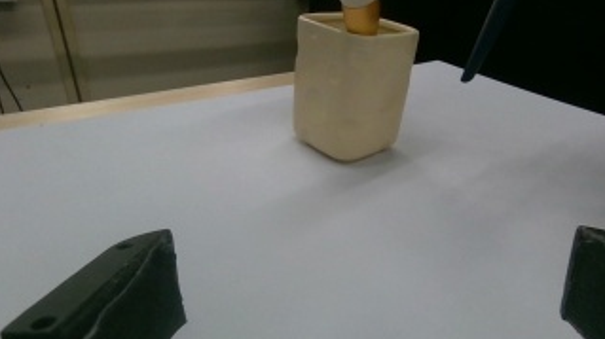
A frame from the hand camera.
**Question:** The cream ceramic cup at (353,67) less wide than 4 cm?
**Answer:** No

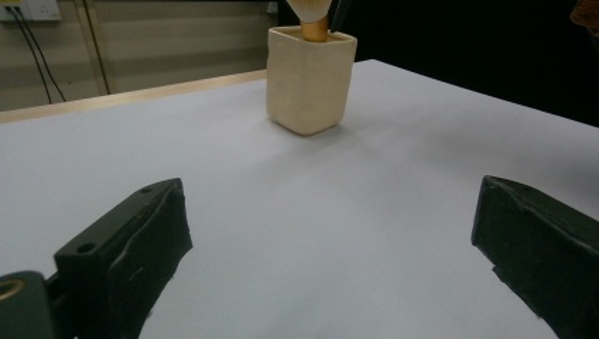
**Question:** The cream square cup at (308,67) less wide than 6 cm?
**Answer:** No

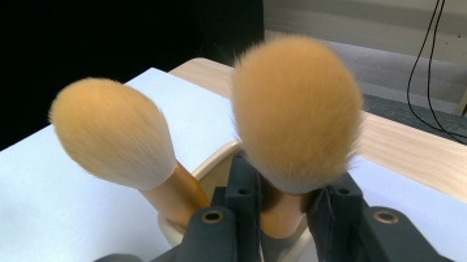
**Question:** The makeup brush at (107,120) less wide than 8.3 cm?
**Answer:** Yes

